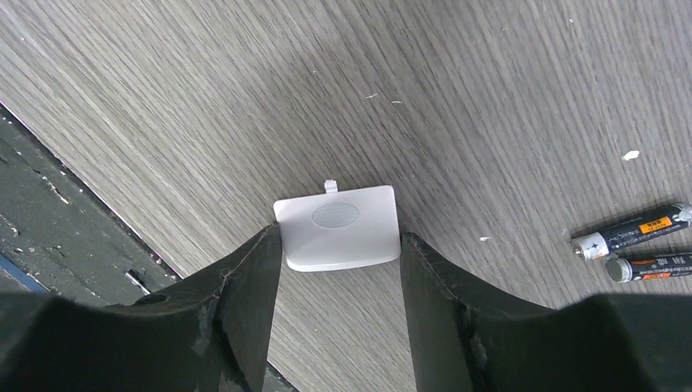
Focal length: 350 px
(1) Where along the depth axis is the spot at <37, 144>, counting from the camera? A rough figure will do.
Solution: approx. 0.14 m
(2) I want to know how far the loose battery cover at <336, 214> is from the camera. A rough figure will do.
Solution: approx. 0.14 m
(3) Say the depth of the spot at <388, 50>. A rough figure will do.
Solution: approx. 0.12 m
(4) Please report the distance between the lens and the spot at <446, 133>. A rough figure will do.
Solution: approx. 0.13 m
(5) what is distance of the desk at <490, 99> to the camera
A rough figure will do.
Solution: approx. 0.13 m
